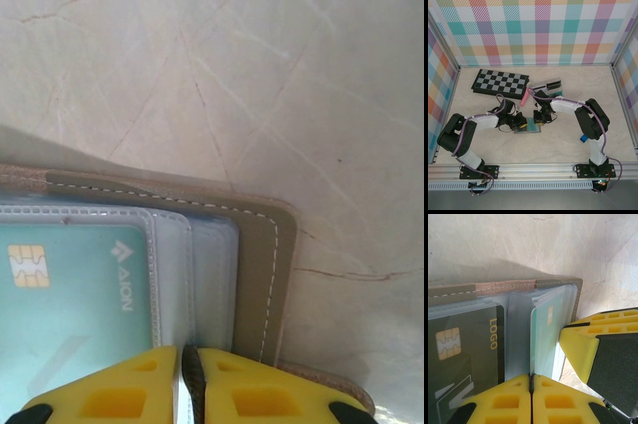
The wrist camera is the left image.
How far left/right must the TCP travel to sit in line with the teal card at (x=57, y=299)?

The side offset from the fingertips to the teal card at (x=57, y=299) works out to 32 millimeters to the left.

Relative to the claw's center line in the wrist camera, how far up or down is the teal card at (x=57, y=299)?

In the gripper's frame, the teal card at (x=57, y=299) sits relative to its pointing line, up or down, at 18 millimeters up.

